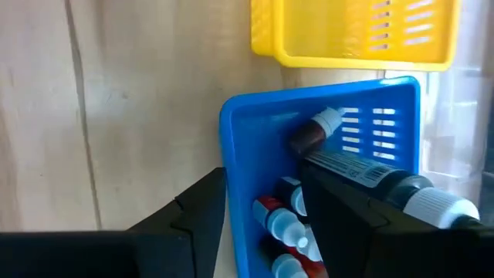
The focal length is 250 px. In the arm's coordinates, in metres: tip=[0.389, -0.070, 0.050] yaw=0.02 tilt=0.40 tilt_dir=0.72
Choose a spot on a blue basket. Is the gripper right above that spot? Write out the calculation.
Blue basket: pixel (255, 132)
Where the gripper would land: (234, 158)
Error right in the picture ≈ 0.014 m
Error up in the picture ≈ 0.016 m
Picture right, in the arm's axes = (cos(yaw), sin(yaw)) = (cos(0.02), sin(0.02)) = (1.000, 0.020)
Picture up, in the arm's axes = (-sin(yaw), cos(yaw)) = (-0.020, 1.000)
Move = error right * picture right + error up * picture up = 0.014 * (1.000, 0.020) + 0.016 * (-0.020, 1.000) = (0.014, 0.016) m
New position = tip + move = (0.389, -0.070) + (0.014, 0.016) = (0.403, -0.054) m
Distance to move = sqrt(0.014^2 + 0.016^2) = 0.021 m
Lined up (within 0.02 m)? 0.021 >= 0.02, so no
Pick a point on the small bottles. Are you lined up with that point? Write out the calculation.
Small bottles: pixel (362, 174)
Where the gripper would land: (234, 158)
Error right in the picture ≈ 0.054 m
Error up in the picture ≈ -0.003 m
Picture right, in the arm's axes = (cos(yaw), sin(yaw)) = (cos(0.02), sin(0.02)) = (1.000, 0.020)
Picture up, in the arm's axes = (-sin(yaw), cos(yaw)) = (-0.020, 1.000)
Move = error right * picture right + error up * picture up = 0.054 * (1.000, 0.020) + (-0.003) * (-0.020, 1.000) = (0.054, -0.002) m
New position = tip + move = (0.389, -0.070) + (0.054, -0.002) = (0.443, -0.072) m
Distance to move = sqrt(0.054^2 + (-0.002)^2) = 0.054 m
Lined up (within 0.02 m)? 0.054 >= 0.02, so no
